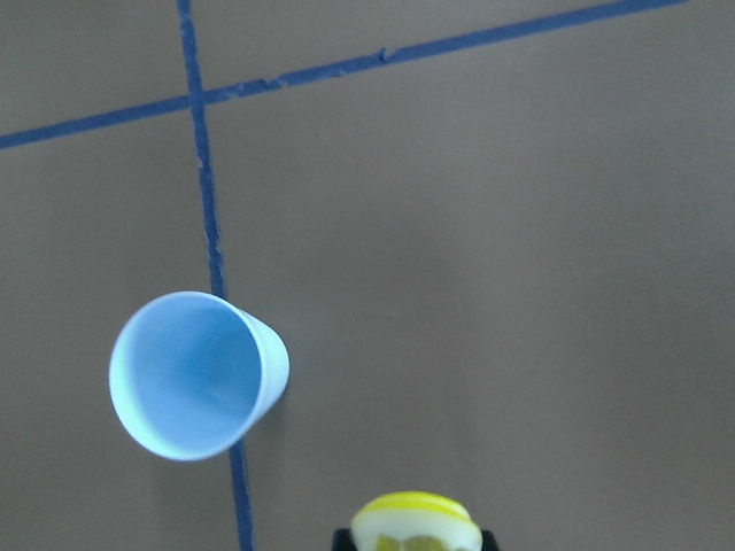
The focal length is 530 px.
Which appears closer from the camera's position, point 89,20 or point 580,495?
point 580,495

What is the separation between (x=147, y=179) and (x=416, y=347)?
0.21 meters

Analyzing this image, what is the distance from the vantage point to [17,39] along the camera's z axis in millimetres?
383

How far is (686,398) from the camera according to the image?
0.30 meters

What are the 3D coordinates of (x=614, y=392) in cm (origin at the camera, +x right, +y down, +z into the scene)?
(14.2, 6.8, 30.5)

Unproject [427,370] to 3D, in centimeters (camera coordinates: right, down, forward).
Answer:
(3.5, 5.8, 32.0)

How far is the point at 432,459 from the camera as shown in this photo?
313mm

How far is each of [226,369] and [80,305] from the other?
11.2 centimetres

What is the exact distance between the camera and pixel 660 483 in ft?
0.97

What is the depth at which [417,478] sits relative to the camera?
0.31 metres

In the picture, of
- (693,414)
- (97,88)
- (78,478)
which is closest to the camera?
(693,414)

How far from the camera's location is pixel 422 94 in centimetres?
34.2

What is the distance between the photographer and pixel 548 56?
335 millimetres

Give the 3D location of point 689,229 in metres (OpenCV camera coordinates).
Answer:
(0.188, -0.026, 0.312)

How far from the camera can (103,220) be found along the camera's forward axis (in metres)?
0.36

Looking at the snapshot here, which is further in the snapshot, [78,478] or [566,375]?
[78,478]

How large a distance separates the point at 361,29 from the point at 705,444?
12.90 inches

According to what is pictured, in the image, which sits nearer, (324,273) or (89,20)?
(324,273)

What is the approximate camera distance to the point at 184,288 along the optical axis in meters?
0.34

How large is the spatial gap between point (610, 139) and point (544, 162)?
4.1cm

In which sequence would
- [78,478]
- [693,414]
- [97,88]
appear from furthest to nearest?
[97,88], [78,478], [693,414]

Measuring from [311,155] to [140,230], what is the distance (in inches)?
4.90

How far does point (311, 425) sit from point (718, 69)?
0.33 metres
